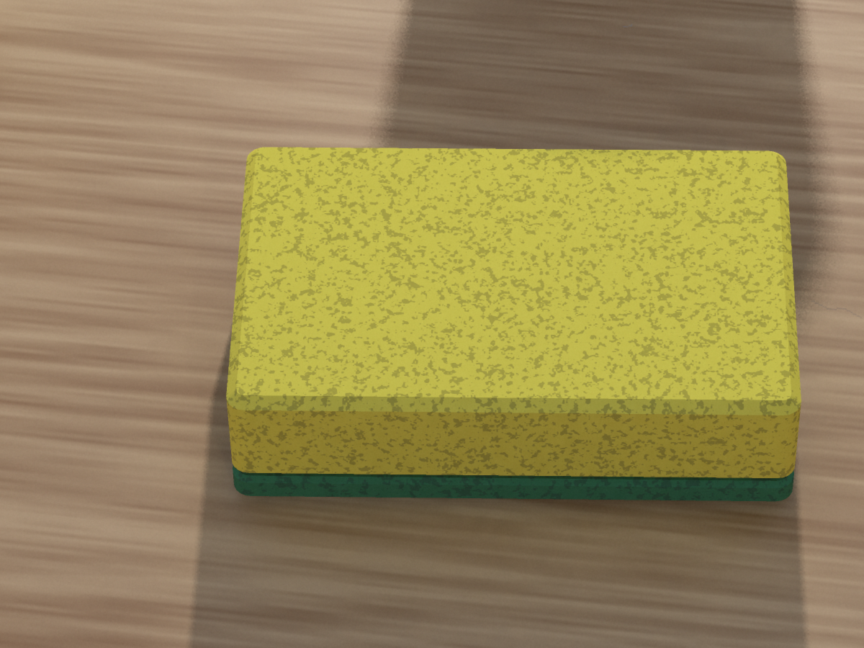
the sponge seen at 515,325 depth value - 66 cm
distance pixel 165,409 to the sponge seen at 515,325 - 8 cm
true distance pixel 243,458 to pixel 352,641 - 4 cm
